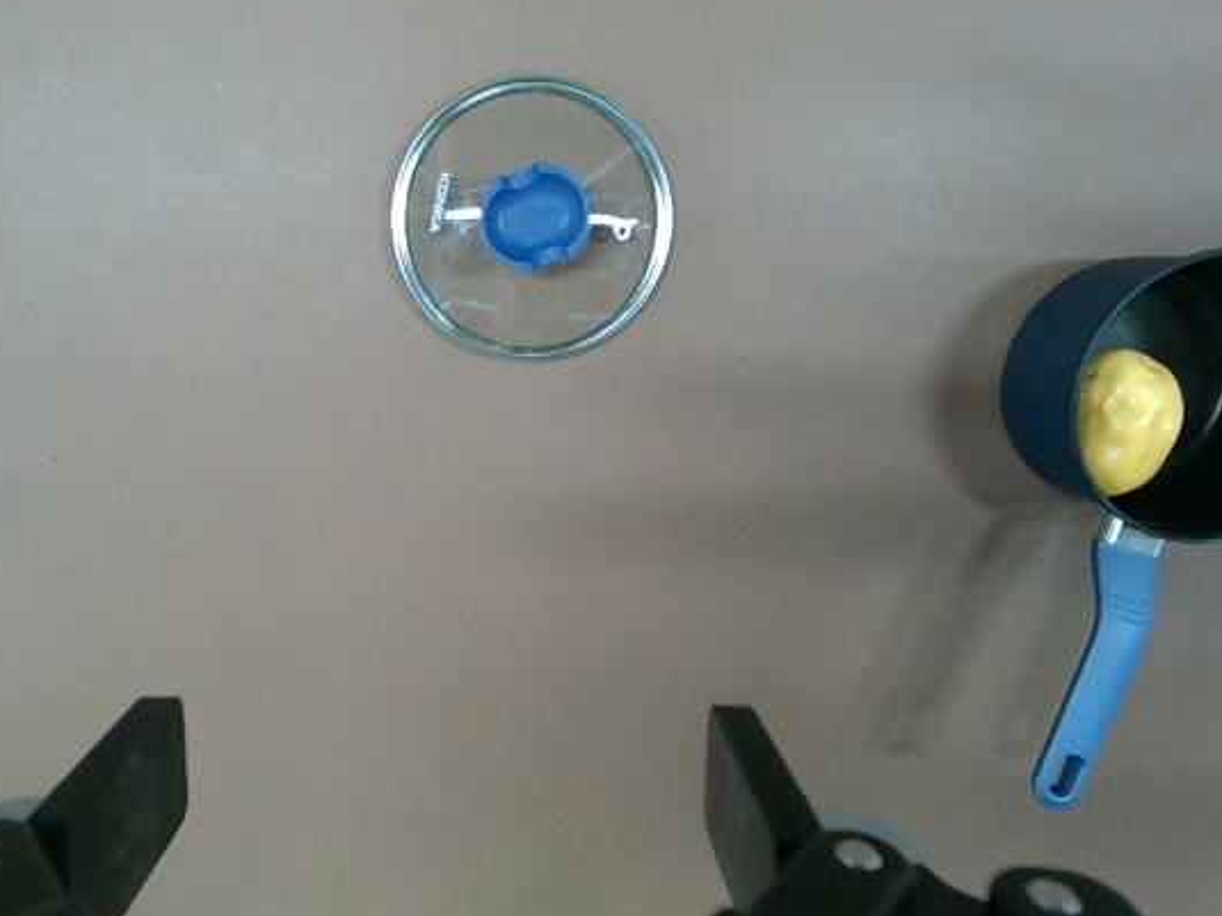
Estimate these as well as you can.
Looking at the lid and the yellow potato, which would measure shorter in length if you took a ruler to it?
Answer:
the yellow potato
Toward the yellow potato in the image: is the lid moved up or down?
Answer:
down
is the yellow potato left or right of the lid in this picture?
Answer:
right
